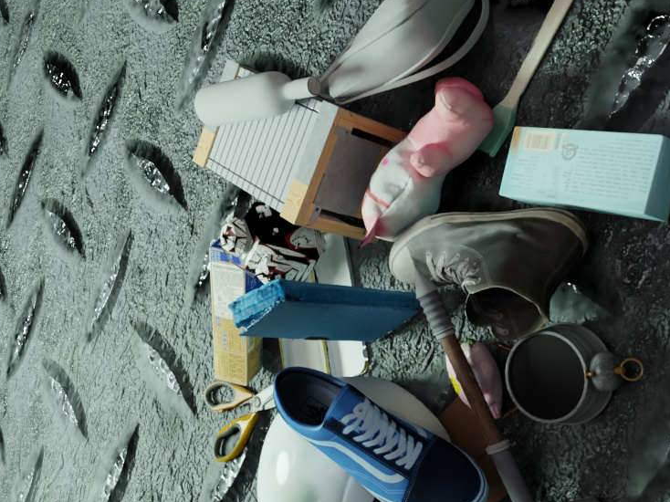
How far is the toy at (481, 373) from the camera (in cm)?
90.3
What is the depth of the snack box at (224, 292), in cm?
115.0
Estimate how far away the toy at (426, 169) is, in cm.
95.8
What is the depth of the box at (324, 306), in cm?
95.3
